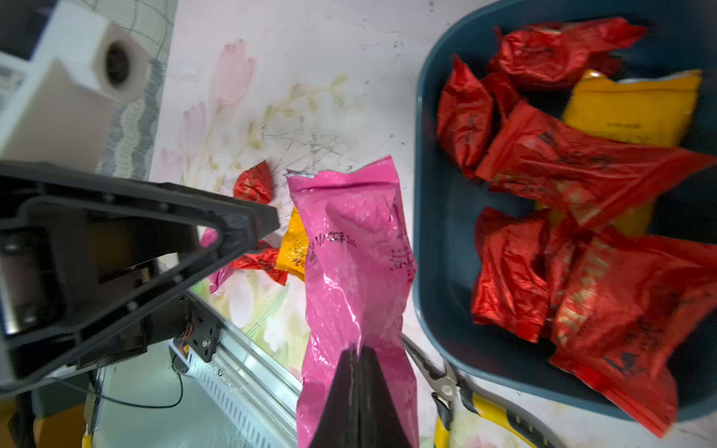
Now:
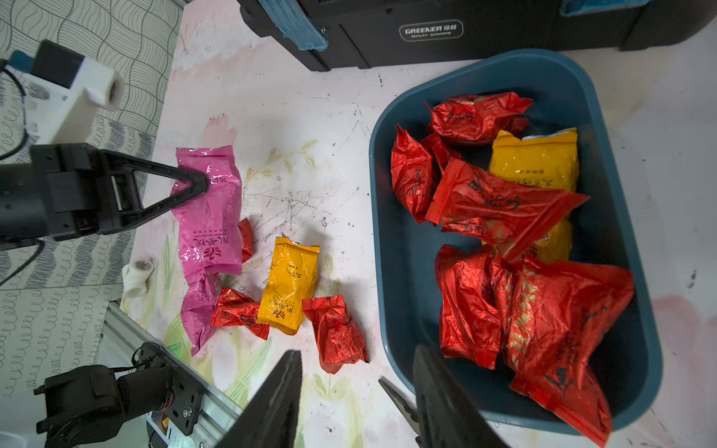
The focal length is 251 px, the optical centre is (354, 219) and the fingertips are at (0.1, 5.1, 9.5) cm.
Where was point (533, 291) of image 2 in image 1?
[602, 266]
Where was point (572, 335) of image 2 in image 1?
[650, 319]
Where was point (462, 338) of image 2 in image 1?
[499, 306]
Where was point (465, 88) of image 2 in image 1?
[548, 12]
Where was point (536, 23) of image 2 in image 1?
out of view
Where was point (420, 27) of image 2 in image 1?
out of view
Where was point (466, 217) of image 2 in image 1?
[528, 176]
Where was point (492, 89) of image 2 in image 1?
[585, 16]
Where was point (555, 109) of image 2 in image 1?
[668, 46]
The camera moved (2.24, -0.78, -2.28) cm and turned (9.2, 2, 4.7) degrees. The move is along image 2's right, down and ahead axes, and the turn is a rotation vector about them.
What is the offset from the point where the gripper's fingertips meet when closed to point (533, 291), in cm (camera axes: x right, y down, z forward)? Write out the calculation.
In image 1: (602, 266)
Lens distortion: small
With the camera's turn undone = (602, 266) rotated by (-9.2, -2, -4.7) degrees = (598, 286)
Parallax in x = 598 - 533 = 65 px
Pixels from centre = 598 - 354 = 244 px
Depth = (focal length * move right - pixels from centre * move ahead) / parallax = (251 * 2.24 - 244 * (-2.28)) / 65 = (562.24 - (-556.32)) / 65 = 1118.56 / 65 = 17.2 cm
Right of the camera ≈ 12.3 cm
Down from the camera ≈ 4.6 cm
Offset = (right, down, depth) - fingertips = (12.3, 4.6, 17.2) - (0.1, 5.1, 9.5) = (12.2, -0.5, 7.7) cm
Between the fingers? no
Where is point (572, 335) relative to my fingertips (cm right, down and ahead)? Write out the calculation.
In image 1: (650, 319)
Lens distortion: small
With the camera's turn undone = (650, 319) rotated by (-9.2, -2, -4.7) degrees = (659, 338)
Parallax in x = 659 - 572 = 87 px
Pixels from centre = 659 - 354 = 305 px
Depth = (focal length * move right - pixels from centre * move ahead) / parallax = (251 * 2.24 - 305 * (-2.28)) / 87 = (562.24 - (-695.4)) / 87 = 1257.64 / 87 = 14.5 cm
Right of the camera ≈ 12.6 cm
Down from the camera ≈ 6.3 cm
Offset = (right, down, depth) - fingertips = (12.6, 6.3, 14.5) - (0.1, 5.1, 9.5) = (12.5, 1.2, 5.0) cm
Between the fingers? no
